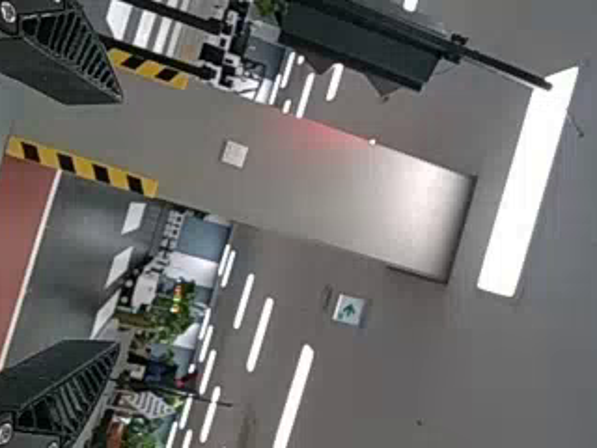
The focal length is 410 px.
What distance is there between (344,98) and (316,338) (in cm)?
320.8

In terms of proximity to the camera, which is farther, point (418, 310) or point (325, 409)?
point (325, 409)

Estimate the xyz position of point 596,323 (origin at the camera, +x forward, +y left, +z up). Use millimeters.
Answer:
(1701, -1194, -403)

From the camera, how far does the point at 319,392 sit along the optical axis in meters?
3.707

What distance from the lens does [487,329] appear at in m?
2.190

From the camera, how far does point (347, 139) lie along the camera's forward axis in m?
2.423

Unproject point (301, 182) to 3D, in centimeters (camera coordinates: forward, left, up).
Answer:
(235.3, -1.1, 24.4)

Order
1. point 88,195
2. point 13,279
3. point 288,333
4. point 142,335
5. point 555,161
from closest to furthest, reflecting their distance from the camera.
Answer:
1. point 555,161
2. point 13,279
3. point 88,195
4. point 288,333
5. point 142,335

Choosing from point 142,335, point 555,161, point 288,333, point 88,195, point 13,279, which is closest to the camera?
point 555,161

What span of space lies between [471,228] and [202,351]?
18.013ft

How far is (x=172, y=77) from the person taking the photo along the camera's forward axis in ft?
7.069

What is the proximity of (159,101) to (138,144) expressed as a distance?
260mm

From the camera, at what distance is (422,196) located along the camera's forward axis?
2.550 m

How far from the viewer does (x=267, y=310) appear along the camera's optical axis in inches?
220.91

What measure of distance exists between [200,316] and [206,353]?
2.037 ft

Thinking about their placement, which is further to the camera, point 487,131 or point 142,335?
point 142,335

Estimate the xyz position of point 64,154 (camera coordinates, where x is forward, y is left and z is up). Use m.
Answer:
(2.021, 1.225, 0.366)

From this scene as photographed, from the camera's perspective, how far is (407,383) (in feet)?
8.720

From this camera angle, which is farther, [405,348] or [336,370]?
[336,370]

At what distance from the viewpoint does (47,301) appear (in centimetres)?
316.5

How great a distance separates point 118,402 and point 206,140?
6.167 metres

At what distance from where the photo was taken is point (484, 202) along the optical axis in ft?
8.219

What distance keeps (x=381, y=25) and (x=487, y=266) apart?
1400mm
